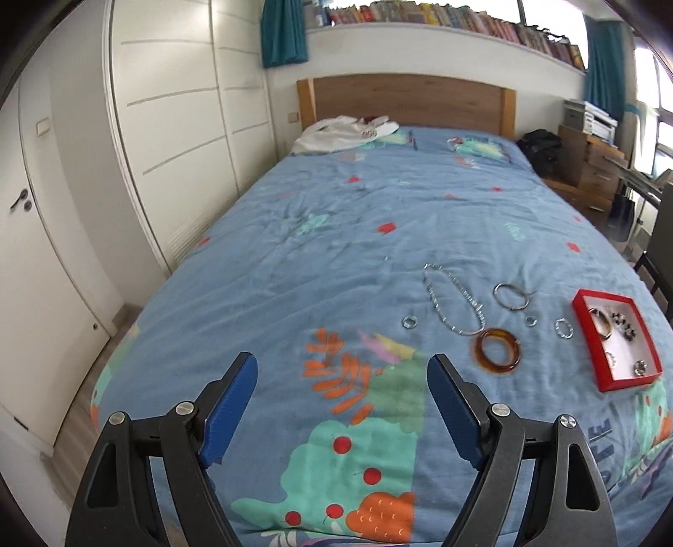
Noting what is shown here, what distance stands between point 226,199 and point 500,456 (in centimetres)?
147.0

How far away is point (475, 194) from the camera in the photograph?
0.738 metres

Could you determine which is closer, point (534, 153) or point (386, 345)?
point (386, 345)

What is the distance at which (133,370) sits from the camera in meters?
0.340

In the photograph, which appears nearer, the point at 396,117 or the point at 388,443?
the point at 388,443

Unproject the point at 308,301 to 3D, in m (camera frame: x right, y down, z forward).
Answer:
(-0.056, 0.024, 0.426)

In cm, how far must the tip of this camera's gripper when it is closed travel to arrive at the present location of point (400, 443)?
20.1

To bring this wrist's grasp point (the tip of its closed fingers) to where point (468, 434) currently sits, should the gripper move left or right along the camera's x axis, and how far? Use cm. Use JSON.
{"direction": "right", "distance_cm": 4.2}

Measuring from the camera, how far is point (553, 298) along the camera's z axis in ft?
1.205

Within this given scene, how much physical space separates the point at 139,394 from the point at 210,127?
4.079ft

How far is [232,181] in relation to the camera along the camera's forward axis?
1283 mm

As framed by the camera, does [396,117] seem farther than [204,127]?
Yes

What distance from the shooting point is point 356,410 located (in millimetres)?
291

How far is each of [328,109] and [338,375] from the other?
179.8 centimetres

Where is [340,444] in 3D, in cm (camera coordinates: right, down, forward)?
(-0.1, 18.3, 26.2)

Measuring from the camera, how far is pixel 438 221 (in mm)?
597

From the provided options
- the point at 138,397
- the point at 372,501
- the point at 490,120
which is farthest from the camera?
the point at 490,120

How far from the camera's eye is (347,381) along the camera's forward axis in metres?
0.320

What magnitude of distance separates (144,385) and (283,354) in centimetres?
25.8

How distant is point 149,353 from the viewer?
37.1 centimetres

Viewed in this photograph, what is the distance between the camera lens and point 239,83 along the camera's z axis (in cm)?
113.4

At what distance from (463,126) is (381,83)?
62.8cm

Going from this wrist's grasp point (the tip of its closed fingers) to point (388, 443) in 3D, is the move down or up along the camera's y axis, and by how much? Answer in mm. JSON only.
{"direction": "down", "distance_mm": 145}

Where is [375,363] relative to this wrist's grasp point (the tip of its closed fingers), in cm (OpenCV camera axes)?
(4.6, 6.8, 20.6)

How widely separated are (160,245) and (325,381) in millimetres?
910

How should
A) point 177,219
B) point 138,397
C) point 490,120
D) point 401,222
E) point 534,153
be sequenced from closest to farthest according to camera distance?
point 138,397 < point 401,222 < point 177,219 < point 534,153 < point 490,120

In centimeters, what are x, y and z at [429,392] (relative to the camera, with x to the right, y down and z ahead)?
(11.1, 13.4, 29.7)
